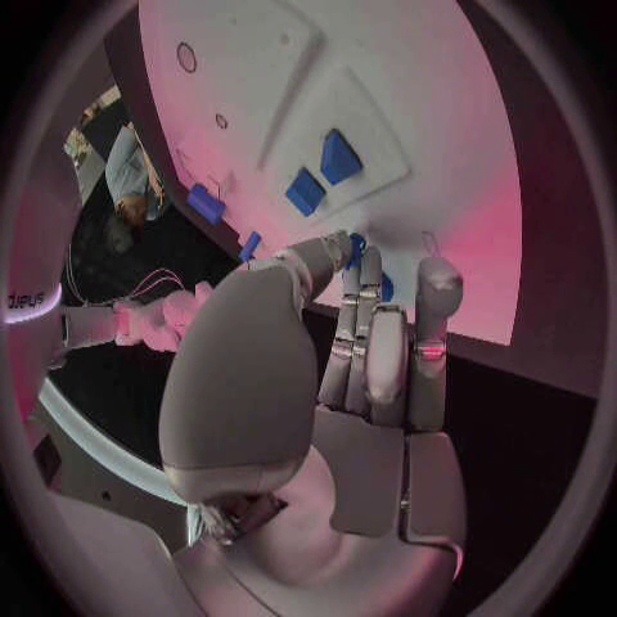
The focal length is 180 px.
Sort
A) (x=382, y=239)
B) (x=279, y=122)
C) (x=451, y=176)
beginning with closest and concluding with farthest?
(x=451, y=176) → (x=279, y=122) → (x=382, y=239)

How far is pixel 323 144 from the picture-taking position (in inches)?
3.38

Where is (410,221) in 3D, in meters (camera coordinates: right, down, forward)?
(0.070, -0.050, 0.105)

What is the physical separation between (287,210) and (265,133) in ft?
0.267

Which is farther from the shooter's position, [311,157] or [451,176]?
[311,157]

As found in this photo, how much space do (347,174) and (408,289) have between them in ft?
0.427

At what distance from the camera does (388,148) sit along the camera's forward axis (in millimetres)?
68

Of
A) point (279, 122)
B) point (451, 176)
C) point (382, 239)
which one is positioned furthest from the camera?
point (382, 239)

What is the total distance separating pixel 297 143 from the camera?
0.095 m

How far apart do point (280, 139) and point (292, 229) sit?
102mm

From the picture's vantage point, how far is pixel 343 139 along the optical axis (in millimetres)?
76

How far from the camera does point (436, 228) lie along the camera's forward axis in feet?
0.310

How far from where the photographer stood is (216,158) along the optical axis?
146 mm

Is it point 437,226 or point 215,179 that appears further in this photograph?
point 215,179

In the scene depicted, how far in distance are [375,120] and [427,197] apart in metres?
0.048

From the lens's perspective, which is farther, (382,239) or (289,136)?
(382,239)

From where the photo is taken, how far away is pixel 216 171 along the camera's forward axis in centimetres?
16.0

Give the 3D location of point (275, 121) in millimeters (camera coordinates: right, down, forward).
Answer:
(-23, -96, 85)

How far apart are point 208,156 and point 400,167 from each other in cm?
19.0

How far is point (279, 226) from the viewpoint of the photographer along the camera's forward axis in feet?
0.715

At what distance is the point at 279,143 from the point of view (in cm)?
10.7

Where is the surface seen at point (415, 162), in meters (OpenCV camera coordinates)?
(0.056, -0.063, 0.071)

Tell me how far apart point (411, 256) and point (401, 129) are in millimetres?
88
